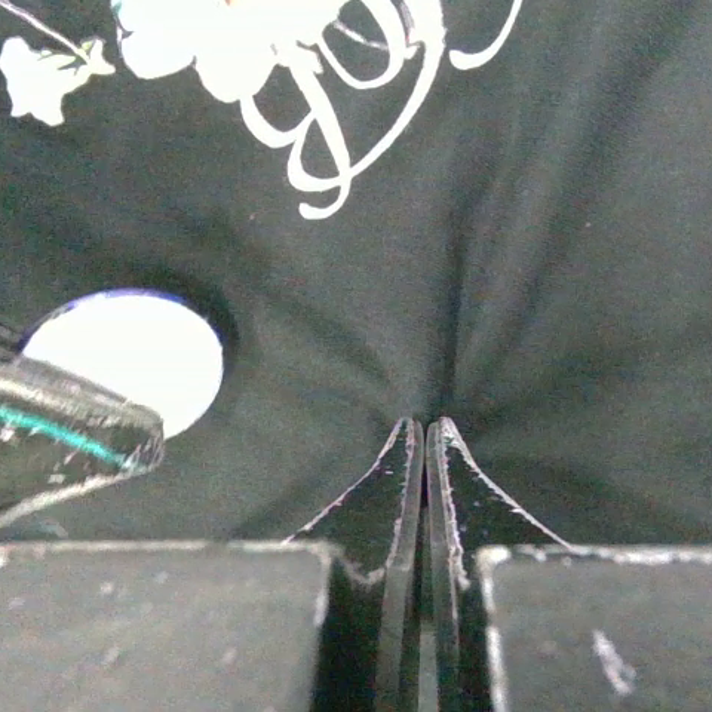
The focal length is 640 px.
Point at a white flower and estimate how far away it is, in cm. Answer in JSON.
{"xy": [45, 73], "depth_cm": 15.7}
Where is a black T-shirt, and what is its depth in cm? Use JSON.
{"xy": [651, 233], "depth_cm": 14.8}
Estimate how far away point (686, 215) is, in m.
0.146
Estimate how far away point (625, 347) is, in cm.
15.2
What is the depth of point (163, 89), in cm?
15.4
